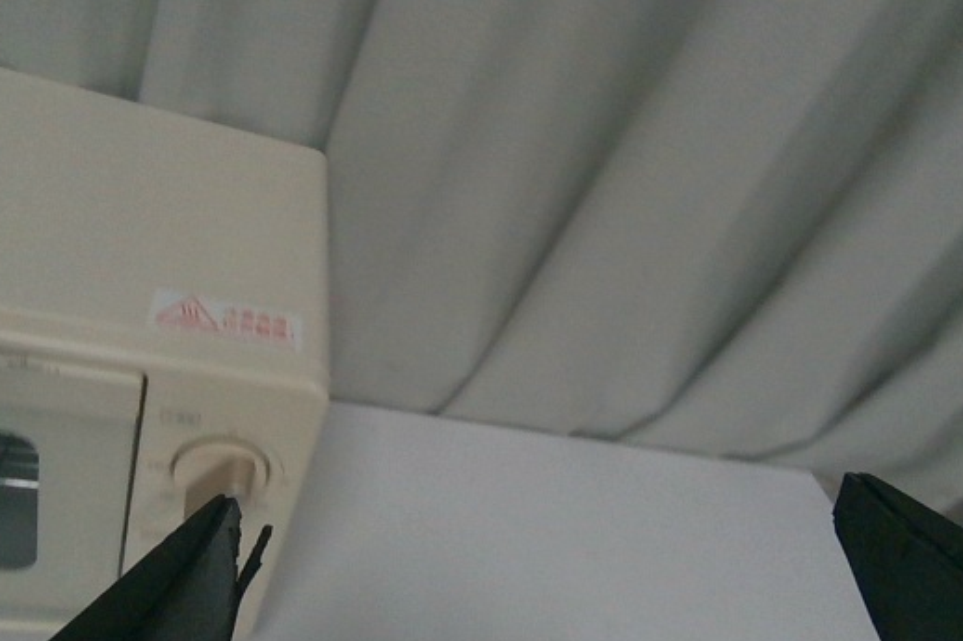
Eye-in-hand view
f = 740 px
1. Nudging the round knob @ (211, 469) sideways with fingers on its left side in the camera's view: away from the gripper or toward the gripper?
toward the gripper
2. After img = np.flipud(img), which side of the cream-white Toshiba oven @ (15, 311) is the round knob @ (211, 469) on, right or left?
right
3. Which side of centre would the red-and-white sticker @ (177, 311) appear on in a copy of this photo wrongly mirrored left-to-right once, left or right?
right
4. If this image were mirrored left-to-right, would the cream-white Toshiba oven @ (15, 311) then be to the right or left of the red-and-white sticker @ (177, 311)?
right
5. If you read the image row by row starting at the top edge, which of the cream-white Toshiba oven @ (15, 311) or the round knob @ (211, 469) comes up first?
the cream-white Toshiba oven
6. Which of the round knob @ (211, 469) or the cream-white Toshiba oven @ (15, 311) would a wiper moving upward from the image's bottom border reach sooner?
the round knob
